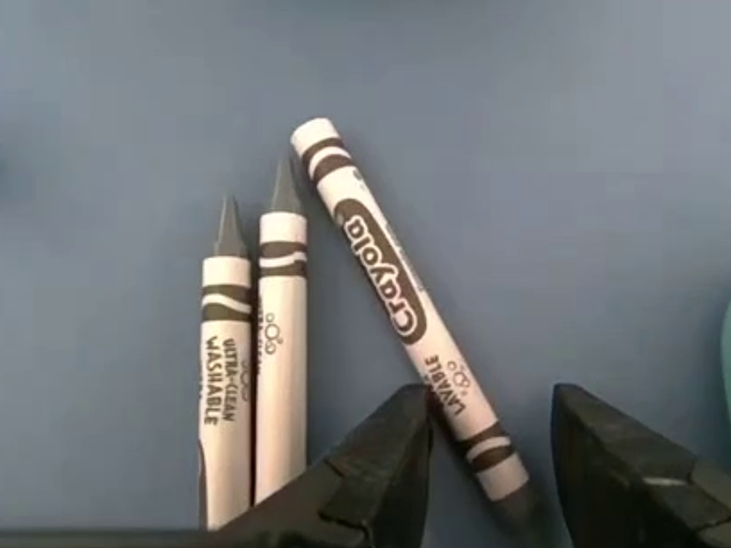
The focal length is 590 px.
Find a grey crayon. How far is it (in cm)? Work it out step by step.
Pixel: (400, 305)
Edges: (307, 122), (528, 526)
Span in pixels = √((528 - 307)² + (526 - 122)²) = 460 px
True span ≈ 8.5 cm
Distance = focal length · true span / span in pixels = 590 · 8.5 / 460 = 10.9 cm
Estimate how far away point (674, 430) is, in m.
0.114
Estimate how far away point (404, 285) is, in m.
0.106
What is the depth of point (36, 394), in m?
0.100
